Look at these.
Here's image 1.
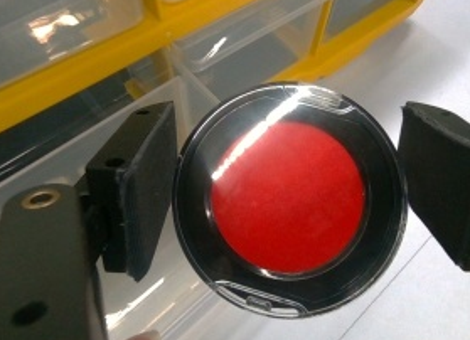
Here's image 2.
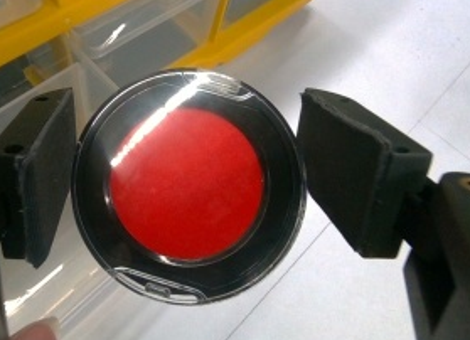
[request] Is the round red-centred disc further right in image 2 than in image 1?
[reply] no
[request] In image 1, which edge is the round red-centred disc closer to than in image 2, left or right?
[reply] right
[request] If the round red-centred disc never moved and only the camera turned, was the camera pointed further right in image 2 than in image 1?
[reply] yes
